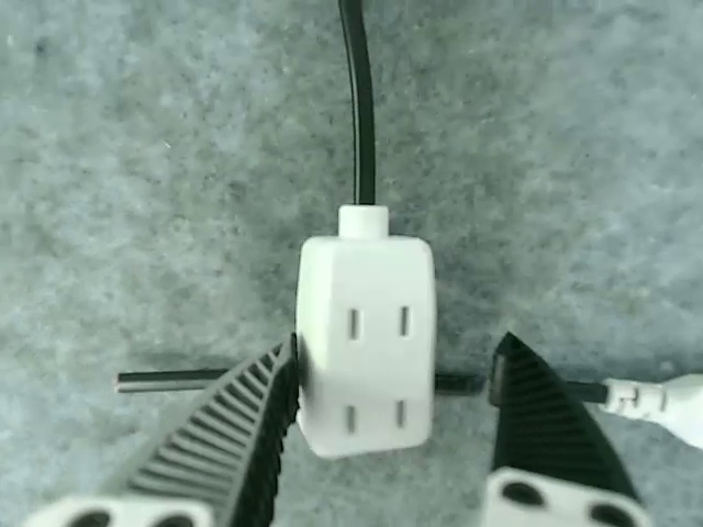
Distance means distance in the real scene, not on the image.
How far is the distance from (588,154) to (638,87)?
0.020 meters

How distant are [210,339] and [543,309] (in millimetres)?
90

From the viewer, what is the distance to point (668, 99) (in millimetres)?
125

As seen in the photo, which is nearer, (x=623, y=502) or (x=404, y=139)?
(x=623, y=502)

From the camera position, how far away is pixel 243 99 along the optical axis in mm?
120

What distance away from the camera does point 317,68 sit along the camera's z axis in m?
0.120

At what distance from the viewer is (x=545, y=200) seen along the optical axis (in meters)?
0.129

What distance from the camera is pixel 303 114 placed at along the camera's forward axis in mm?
122

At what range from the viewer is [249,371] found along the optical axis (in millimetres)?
105

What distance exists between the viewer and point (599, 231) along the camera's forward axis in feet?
0.431

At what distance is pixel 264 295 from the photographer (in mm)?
130

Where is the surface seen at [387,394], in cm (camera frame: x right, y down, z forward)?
(0.8, 2.8, 10.7)

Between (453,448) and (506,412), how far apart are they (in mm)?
54

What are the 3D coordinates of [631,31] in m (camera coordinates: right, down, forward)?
(0.069, -0.057, 0.121)

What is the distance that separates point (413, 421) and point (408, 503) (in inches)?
2.04

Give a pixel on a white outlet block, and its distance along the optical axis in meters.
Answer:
[365,342], 0.106 meters

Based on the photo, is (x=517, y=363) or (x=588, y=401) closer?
(x=517, y=363)

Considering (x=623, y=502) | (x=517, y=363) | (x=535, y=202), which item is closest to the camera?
(x=623, y=502)
